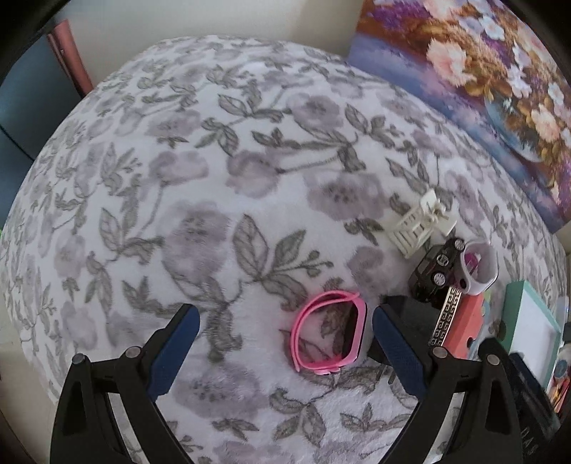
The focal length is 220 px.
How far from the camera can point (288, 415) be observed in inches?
5.19

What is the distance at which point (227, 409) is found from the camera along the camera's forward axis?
0.131m

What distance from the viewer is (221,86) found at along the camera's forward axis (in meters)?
0.227

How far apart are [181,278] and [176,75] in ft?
1.065

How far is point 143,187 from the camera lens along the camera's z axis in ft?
0.588

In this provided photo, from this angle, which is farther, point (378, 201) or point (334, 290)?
point (378, 201)

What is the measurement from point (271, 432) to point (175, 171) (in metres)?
0.248

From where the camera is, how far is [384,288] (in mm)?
164

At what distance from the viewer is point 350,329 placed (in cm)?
14.4

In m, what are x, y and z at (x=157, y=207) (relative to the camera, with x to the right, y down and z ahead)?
(-0.116, -0.035, 0.174)

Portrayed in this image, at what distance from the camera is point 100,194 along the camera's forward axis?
176 mm

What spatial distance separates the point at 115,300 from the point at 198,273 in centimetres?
9.0

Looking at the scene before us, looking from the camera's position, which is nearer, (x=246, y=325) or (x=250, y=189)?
(x=246, y=325)

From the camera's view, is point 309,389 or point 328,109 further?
point 328,109

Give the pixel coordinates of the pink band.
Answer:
[330, 331]

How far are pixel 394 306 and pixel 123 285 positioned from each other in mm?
222

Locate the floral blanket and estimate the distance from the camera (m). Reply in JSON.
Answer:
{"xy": [200, 185], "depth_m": 0.181}

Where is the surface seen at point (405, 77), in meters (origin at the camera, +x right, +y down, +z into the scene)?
(0.192, -0.267, 0.230)

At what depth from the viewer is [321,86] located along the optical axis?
0.233 meters
